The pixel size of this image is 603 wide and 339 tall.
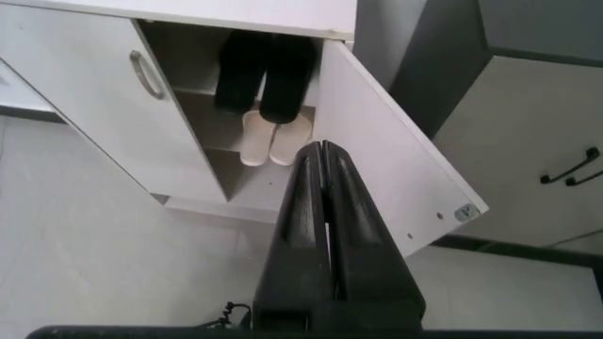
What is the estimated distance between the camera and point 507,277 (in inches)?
42.84

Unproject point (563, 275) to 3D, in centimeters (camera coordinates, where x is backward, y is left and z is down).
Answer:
(-108.5, -94.8, 38.5)

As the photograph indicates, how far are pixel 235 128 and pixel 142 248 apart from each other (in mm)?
623

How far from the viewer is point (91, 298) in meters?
1.076

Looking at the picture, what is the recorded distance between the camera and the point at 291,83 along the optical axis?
0.623 meters

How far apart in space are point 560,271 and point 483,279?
0.280 meters

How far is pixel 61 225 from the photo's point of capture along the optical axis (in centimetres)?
118.0

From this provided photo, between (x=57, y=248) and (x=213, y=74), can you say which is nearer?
(x=213, y=74)

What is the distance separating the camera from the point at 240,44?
628 millimetres

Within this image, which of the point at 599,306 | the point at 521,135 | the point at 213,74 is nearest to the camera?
the point at 521,135

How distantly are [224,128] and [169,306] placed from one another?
665mm

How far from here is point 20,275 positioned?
1110mm

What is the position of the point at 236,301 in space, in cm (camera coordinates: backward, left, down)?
(-106.8, 21.6, 46.7)

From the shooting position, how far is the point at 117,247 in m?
1.145

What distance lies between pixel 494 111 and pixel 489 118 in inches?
0.57

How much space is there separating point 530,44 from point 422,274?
2.886ft

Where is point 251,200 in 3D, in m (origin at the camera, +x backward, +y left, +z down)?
(-1.056, 0.165, 0.110)

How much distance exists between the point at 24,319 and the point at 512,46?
1550 mm

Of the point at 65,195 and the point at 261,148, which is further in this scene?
the point at 65,195

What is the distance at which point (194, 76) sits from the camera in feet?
2.257

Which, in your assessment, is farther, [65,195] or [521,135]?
[65,195]

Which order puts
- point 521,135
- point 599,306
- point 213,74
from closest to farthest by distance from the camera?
1. point 521,135
2. point 213,74
3. point 599,306

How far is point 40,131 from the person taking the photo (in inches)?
52.48
